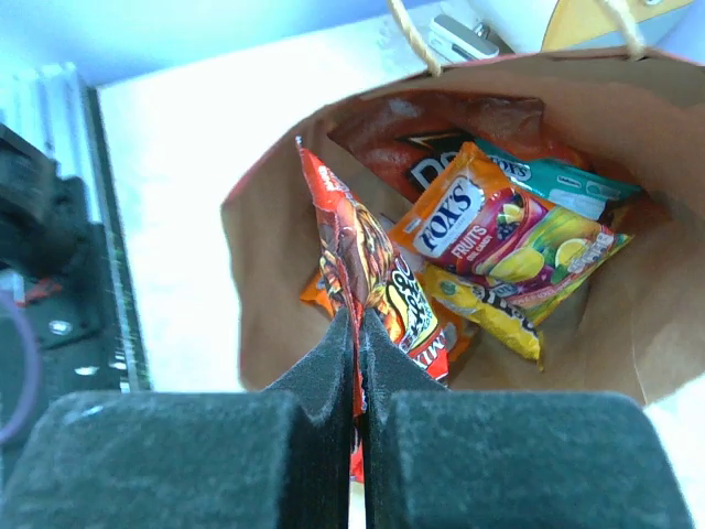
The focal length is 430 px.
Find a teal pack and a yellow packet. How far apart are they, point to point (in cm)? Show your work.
Teal pack: at (554, 181), depth ≈ 32.9 cm
Yellow packet: at (474, 302), depth ≈ 36.5 cm
Difference across the image ≈ 10.9 cm
Depth difference = 36.5 - 32.9 = 3.6 cm
Distance = √(difference across the image² + depth difference²) = √(10.9² + 3.6²) = 11.5 cm
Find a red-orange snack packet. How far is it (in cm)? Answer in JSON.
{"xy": [366, 272], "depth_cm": 14.1}
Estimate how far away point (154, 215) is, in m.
0.478
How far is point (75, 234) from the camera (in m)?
0.433
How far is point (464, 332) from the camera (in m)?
0.375
